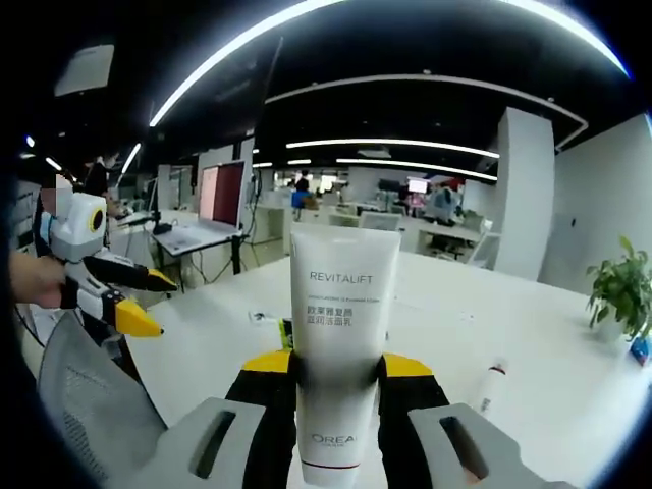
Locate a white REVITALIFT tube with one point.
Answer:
[339,307]

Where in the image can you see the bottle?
(491, 384)

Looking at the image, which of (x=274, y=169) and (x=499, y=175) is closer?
(x=499, y=175)

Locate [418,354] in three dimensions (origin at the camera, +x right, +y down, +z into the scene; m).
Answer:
(0.157, 0.197, 0.369)

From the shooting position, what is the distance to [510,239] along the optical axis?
213.4 centimetres

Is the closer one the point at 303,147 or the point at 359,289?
the point at 359,289

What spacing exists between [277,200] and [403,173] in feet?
12.146

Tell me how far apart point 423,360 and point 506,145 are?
3.216 metres

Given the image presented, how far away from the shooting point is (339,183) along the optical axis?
18.753ft

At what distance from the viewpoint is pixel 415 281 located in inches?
28.98

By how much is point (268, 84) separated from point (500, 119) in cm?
372.5

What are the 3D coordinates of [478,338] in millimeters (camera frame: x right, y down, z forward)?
(333, 202, 403)

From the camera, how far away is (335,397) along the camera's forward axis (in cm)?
9.9

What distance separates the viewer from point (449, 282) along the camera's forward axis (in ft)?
2.438

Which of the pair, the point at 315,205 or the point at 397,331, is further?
the point at 315,205

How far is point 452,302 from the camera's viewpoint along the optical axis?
59.1 cm

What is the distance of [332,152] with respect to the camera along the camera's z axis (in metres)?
5.485

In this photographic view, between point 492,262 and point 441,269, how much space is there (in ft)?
6.953

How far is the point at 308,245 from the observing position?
104 millimetres
